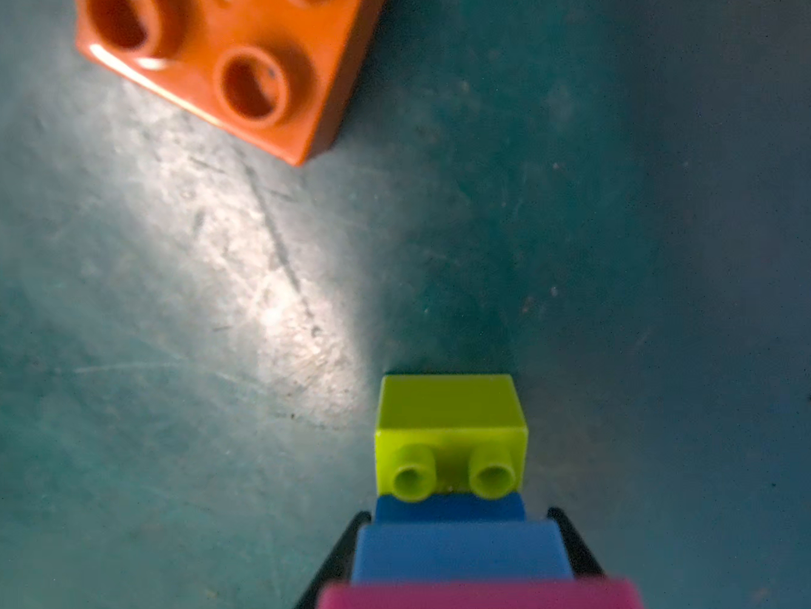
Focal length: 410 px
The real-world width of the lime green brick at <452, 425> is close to 3.1 cm.
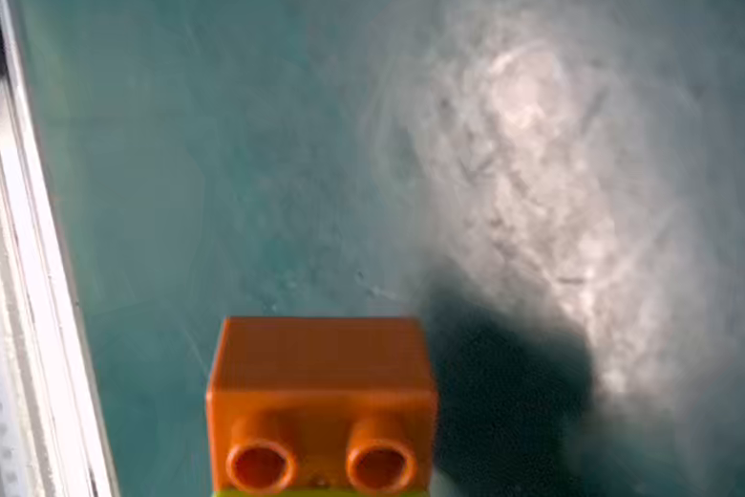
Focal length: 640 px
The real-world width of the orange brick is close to 3.1 cm.
